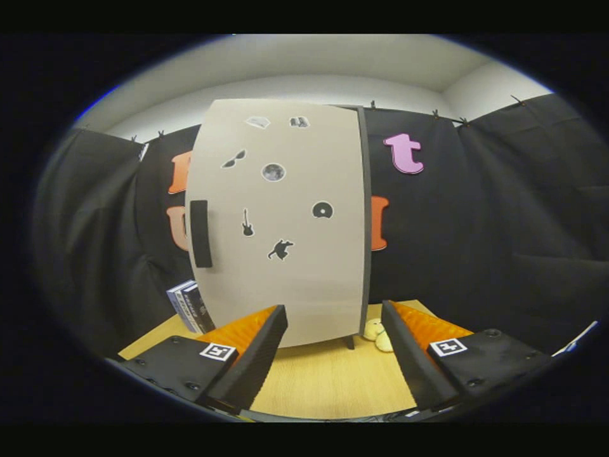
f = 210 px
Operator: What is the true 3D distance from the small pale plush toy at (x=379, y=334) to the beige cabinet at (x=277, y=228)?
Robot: 52.1 centimeters
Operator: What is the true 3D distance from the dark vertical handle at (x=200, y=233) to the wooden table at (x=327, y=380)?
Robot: 52.1 centimeters
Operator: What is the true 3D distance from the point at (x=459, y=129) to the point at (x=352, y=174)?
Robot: 113.3 centimeters
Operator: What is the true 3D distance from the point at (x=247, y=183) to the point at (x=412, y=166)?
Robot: 84.3 centimeters
